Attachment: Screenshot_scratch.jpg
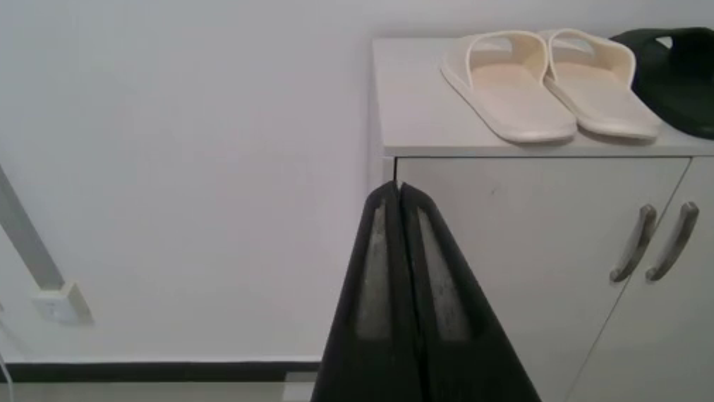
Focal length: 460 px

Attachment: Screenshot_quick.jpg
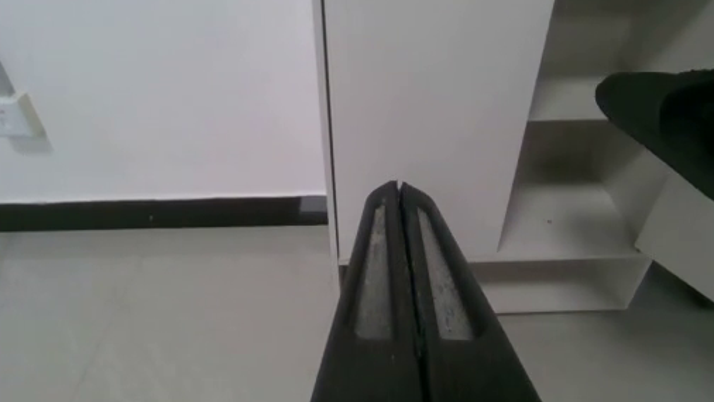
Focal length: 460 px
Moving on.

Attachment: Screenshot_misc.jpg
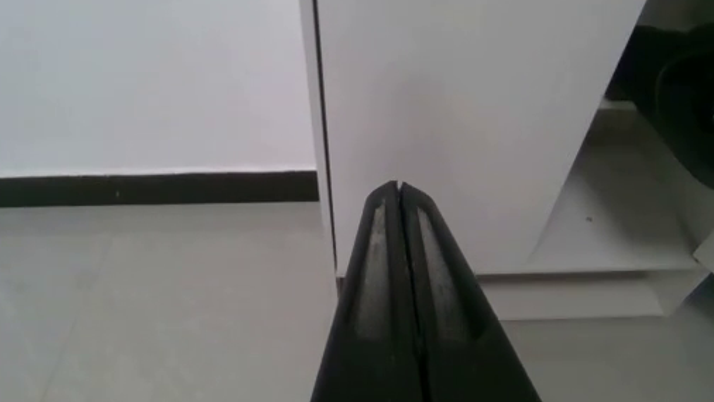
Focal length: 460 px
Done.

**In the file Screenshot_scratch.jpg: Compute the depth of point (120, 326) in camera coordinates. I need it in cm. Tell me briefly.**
74.5cm or so.

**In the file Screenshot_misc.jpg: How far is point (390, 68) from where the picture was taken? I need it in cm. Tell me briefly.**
Looks like 30.8cm.

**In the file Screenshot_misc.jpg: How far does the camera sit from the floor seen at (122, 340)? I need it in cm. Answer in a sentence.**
The depth is 55.2cm.

